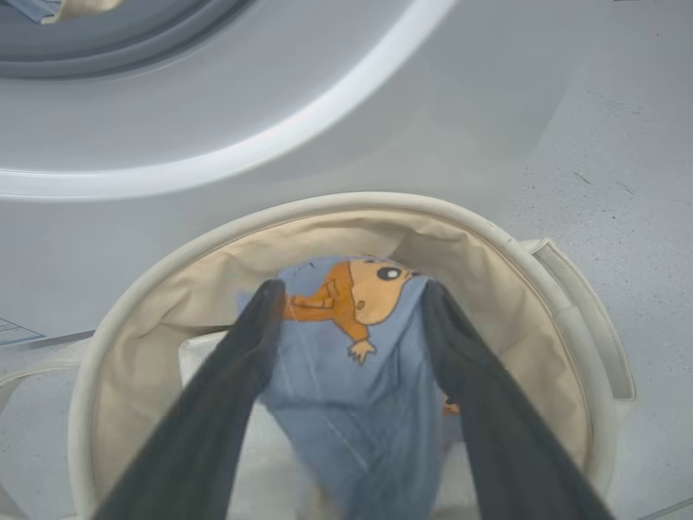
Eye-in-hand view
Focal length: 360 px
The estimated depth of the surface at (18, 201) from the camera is twenty-four centimetres.
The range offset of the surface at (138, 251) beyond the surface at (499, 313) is five centimetres.
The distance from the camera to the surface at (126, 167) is twenty-five centimetres.
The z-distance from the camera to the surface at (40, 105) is twenty centimetres.
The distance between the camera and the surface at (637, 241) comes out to forty-nine centimetres.
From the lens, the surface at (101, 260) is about thirty-one centimetres away.
